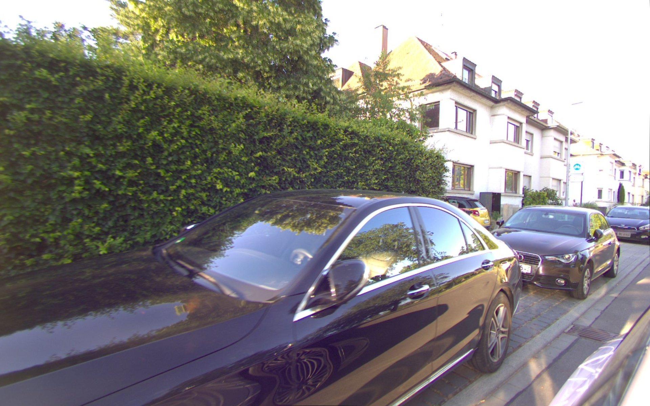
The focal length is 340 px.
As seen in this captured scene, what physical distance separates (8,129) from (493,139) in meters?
21.2

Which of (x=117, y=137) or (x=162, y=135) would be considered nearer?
(x=117, y=137)

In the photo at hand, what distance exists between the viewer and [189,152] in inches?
203

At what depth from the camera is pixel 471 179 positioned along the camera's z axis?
61.7 ft

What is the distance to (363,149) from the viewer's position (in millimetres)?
7810

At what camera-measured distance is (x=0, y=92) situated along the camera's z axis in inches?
150

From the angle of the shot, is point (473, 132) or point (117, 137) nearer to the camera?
point (117, 137)

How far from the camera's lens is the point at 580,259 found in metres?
5.17

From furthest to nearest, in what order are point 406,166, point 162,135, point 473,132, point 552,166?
point 552,166 > point 473,132 > point 406,166 > point 162,135

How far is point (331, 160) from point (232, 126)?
8.18 ft

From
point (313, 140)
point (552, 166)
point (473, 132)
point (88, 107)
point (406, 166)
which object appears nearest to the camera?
point (88, 107)

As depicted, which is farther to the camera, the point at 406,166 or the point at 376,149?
the point at 406,166

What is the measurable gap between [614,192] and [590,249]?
46.8 metres

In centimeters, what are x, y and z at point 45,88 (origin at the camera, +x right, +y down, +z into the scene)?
(-328, -128, 401)

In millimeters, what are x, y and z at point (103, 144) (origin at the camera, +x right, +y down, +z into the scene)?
(-2867, -686, 4429)

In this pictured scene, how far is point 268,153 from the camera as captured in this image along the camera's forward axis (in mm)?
6029

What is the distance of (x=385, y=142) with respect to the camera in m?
8.32

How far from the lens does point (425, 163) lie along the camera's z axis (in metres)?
9.53

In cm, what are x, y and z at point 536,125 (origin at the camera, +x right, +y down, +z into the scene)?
(1581, -518, 2462)

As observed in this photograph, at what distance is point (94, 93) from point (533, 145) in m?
27.7

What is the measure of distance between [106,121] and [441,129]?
15.6 metres

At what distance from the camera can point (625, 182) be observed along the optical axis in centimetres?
4669

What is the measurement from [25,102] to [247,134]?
2879mm
